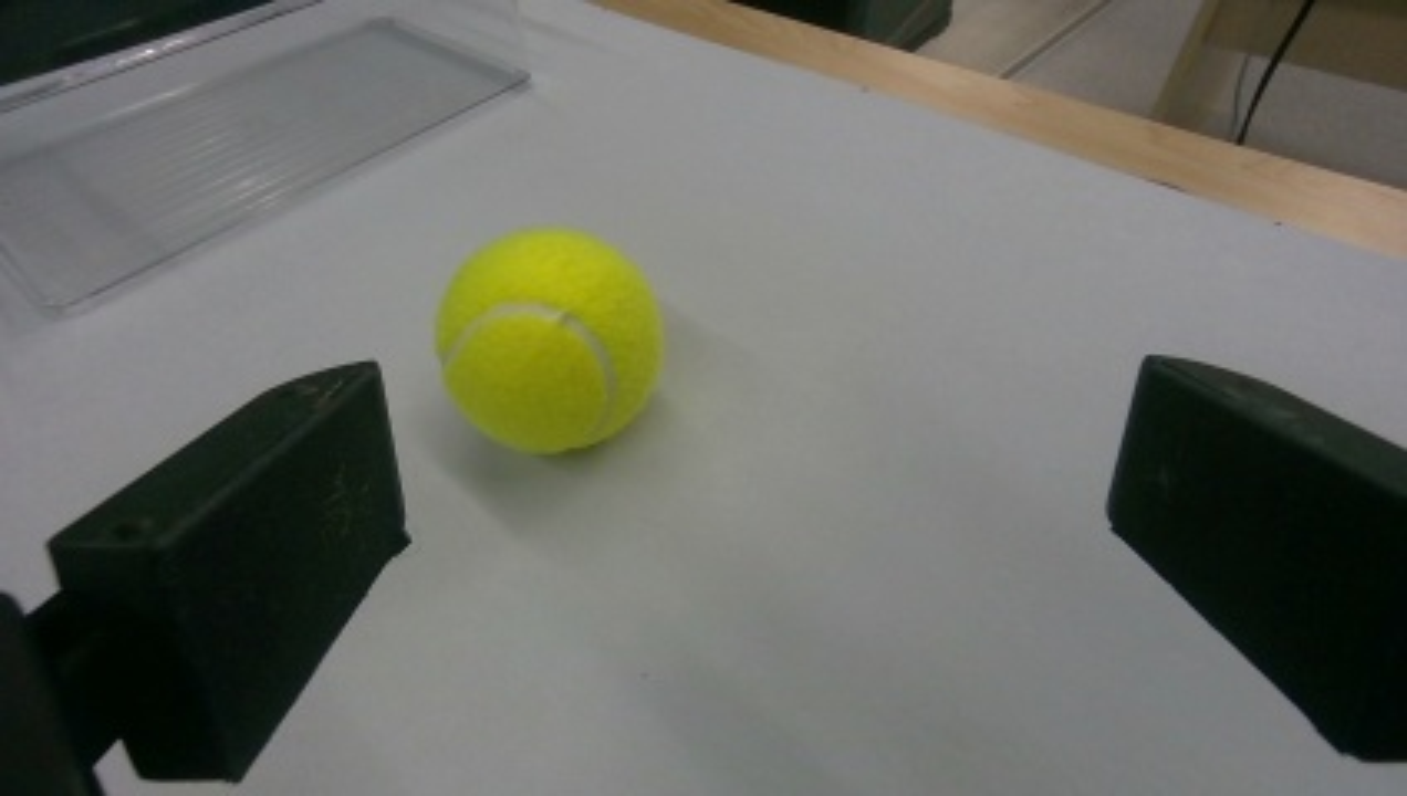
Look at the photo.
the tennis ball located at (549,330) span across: 0.062m
